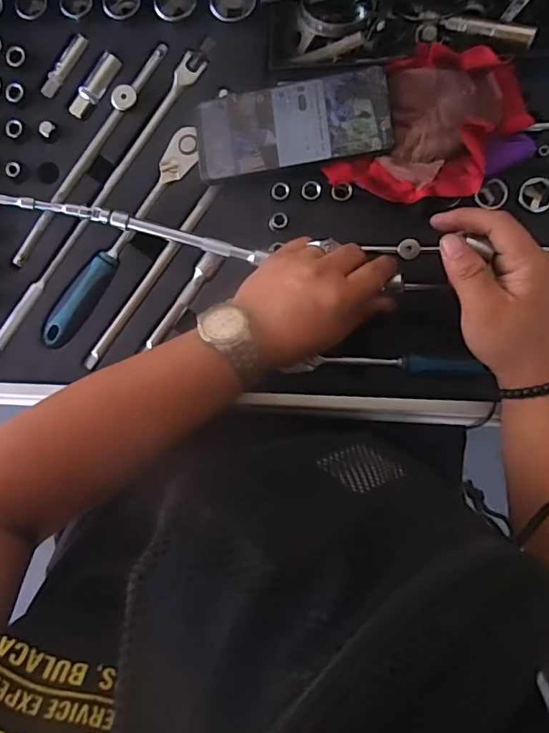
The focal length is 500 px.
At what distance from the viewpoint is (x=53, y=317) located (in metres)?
0.446

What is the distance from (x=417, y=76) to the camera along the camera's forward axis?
435 millimetres

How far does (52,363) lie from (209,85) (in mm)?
298

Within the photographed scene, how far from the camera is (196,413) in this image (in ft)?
1.245

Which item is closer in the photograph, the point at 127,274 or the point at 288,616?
the point at 288,616

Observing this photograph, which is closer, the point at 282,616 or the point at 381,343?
the point at 282,616

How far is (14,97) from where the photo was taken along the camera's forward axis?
1.377ft

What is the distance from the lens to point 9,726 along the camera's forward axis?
0.177 metres

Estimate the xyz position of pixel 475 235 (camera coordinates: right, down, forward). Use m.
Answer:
(0.141, -0.098, 0.393)

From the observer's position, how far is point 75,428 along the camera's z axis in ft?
1.100

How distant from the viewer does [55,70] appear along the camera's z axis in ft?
1.407

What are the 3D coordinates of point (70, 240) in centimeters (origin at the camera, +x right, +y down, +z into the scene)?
(-19.6, -12.0, 44.2)

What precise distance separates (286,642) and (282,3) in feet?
1.576

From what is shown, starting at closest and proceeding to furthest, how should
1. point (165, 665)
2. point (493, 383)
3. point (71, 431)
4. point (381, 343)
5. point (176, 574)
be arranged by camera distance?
point (165, 665) → point (176, 574) → point (71, 431) → point (493, 383) → point (381, 343)

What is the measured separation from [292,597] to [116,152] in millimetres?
409

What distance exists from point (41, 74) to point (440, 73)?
35.6cm

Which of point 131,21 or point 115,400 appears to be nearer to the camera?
point 115,400

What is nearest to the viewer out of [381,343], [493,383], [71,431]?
[71,431]

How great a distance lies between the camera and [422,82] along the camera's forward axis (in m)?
0.437

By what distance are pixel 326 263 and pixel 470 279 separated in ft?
0.325

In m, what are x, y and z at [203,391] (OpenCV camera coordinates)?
(-0.057, 0.018, 0.379)

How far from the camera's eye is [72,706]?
7.42 inches

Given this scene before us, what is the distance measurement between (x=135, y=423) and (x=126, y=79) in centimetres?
31.9
